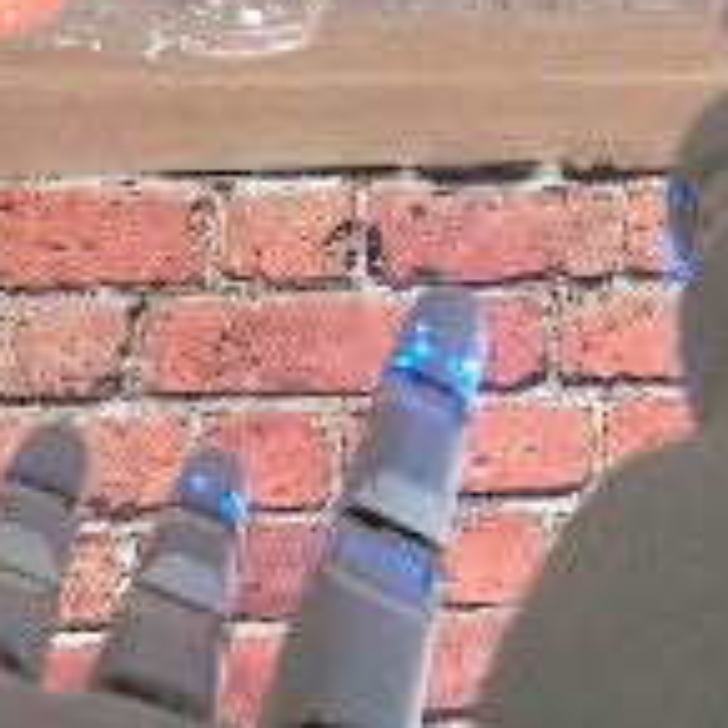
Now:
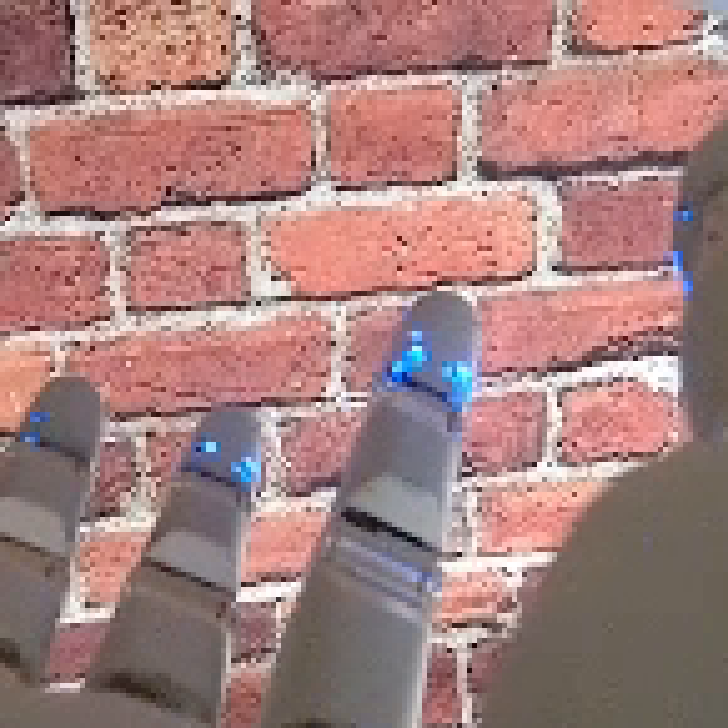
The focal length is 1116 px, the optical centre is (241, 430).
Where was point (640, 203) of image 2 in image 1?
out of view
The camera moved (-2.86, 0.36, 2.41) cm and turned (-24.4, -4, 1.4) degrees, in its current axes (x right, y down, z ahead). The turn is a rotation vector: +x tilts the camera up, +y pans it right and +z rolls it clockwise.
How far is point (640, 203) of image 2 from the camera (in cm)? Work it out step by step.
Same point in image 1: out of view, so can't triangulate
Estimated depth ≈ 73.8 cm
